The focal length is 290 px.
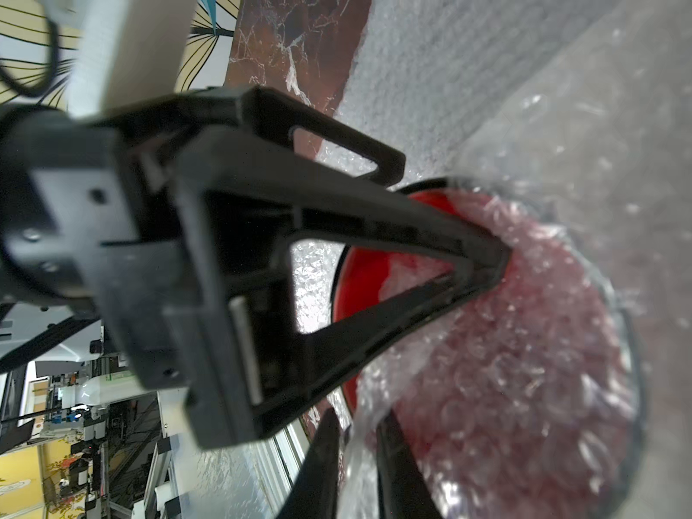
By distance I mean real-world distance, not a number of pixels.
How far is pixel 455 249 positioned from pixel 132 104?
3.62 inches

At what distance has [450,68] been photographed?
173mm

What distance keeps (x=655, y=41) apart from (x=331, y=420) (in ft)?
0.575

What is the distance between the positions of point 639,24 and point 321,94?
224 mm

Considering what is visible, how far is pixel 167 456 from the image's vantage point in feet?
2.348

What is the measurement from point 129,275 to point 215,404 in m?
0.031

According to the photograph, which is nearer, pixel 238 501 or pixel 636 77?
pixel 636 77

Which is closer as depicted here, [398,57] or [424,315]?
[424,315]

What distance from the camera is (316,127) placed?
14.5 cm

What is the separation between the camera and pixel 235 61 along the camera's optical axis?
0.444 metres

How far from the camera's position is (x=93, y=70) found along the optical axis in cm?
6.8

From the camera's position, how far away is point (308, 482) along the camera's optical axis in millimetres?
66

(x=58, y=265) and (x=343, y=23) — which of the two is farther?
(x=343, y=23)

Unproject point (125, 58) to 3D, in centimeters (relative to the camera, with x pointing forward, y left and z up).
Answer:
(7.1, 5.3, 4.5)

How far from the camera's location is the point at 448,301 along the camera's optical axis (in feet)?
0.275

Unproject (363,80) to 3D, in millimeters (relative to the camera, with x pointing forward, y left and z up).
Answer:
(232, -14, 134)

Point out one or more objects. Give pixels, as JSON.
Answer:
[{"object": "mug", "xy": [508, 359]}]

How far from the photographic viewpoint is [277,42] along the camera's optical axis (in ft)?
1.134
